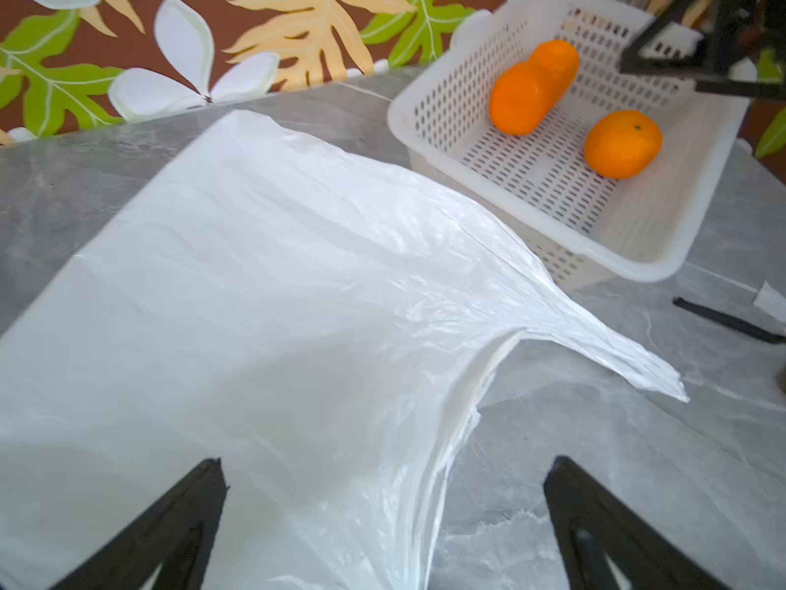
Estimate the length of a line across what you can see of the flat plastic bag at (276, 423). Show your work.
Actual size ~ 30.8 cm
Edge pixels: (83, 247), (431, 564)
Size in pixels = sqrt((431 - 83)**2 + (564 - 247)**2) = 471 px
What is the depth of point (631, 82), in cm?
42.9
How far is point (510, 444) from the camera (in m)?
0.28
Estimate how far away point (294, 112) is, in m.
0.46
